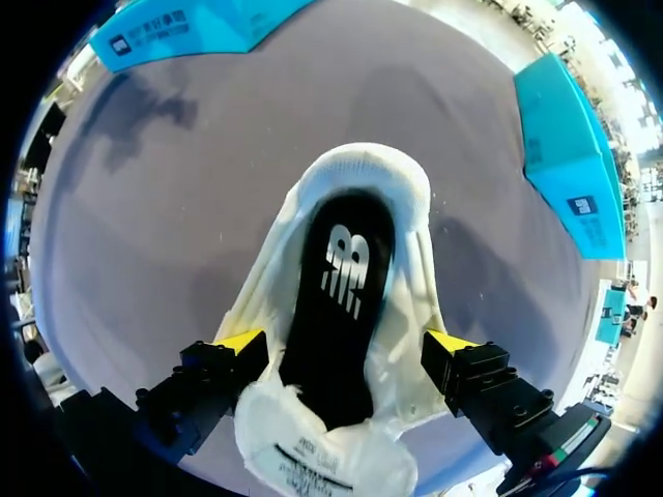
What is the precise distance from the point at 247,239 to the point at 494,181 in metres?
0.280

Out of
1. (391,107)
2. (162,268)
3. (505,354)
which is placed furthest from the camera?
(391,107)

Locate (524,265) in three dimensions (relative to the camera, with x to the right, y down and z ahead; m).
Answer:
(0.247, 0.015, 0.227)

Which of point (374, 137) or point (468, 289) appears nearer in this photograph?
point (374, 137)

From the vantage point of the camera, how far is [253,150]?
164mm

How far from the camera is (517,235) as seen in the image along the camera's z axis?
0.730 feet

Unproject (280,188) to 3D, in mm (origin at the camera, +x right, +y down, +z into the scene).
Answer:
(-55, -55, 170)

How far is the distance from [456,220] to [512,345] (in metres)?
0.213

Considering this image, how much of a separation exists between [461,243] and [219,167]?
24.5cm

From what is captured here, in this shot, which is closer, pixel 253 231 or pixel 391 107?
pixel 253 231

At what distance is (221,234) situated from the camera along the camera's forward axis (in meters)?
0.161

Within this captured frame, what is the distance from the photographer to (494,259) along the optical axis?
213mm

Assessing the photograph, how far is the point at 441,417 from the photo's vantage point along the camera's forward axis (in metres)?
0.207

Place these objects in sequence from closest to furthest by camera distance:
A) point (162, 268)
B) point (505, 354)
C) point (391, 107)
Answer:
point (505, 354) < point (162, 268) < point (391, 107)

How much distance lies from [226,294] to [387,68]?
298mm

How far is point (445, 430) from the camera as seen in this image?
211 mm

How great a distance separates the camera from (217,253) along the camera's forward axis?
0.528 ft

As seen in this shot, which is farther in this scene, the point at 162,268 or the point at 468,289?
the point at 468,289

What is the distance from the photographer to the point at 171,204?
15.0 cm

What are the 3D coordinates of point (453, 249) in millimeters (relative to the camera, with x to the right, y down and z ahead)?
(108, -6, 201)

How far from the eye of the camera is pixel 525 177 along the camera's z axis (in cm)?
22.8

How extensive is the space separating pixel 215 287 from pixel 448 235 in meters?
0.220

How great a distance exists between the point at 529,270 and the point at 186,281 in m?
0.411
